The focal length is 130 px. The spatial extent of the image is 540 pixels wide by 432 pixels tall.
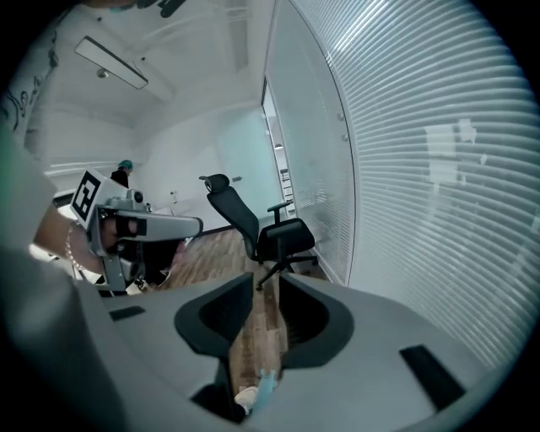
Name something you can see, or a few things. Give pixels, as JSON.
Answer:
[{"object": "black office chair", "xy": [261, 228]}]

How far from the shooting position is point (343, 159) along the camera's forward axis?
1.926ft

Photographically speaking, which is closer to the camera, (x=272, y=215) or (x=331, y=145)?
(x=331, y=145)

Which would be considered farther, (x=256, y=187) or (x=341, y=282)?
(x=256, y=187)

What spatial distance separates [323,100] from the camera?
551mm

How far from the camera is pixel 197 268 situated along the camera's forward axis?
161.6 cm

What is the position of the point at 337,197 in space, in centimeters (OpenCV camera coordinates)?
(42.4, -9.2, 74.2)

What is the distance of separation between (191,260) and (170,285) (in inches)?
22.63

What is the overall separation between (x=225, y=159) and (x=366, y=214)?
2.482 metres

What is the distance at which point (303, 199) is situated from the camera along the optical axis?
1.373 m

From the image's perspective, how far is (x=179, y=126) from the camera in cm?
203.0

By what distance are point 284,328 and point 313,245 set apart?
0.664 meters

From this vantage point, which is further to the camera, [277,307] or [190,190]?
[190,190]

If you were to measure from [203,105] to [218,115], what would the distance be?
43.5cm

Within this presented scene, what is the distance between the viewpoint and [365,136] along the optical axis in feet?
1.324

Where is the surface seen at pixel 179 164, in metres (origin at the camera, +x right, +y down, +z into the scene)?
(-1.912, -1.016, 2.237)

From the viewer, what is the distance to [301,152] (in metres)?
1.089

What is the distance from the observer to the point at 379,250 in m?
0.470
